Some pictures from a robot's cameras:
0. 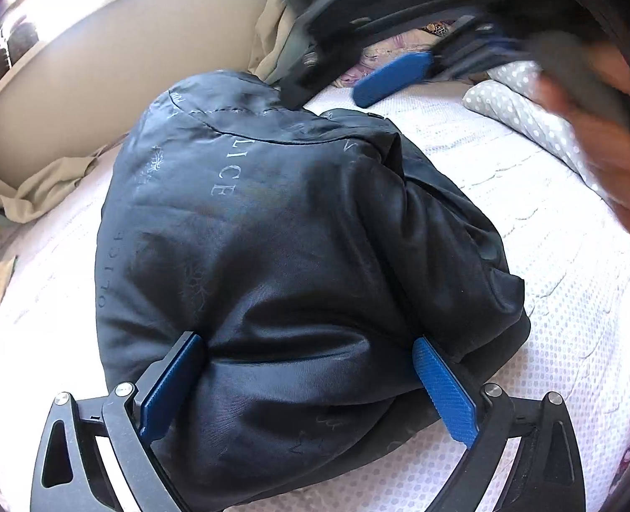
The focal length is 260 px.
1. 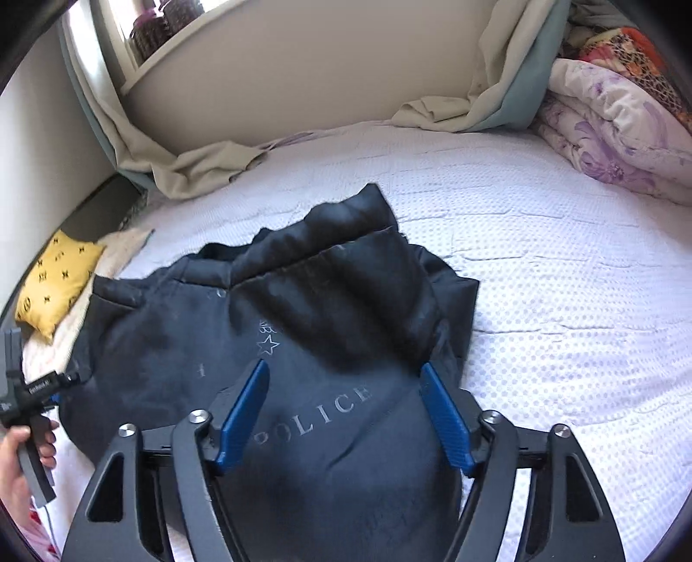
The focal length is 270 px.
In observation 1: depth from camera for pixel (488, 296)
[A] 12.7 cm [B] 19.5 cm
B
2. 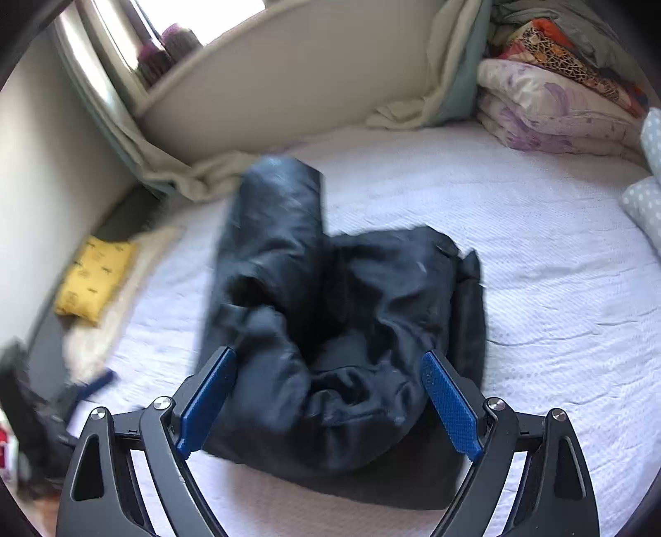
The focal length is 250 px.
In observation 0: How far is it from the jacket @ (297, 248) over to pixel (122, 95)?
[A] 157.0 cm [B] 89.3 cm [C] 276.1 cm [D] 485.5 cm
B
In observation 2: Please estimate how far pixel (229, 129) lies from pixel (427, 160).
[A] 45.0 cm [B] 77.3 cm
B
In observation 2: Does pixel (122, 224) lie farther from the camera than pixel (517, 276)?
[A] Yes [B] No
A
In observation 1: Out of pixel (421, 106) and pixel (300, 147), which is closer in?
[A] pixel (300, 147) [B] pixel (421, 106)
B
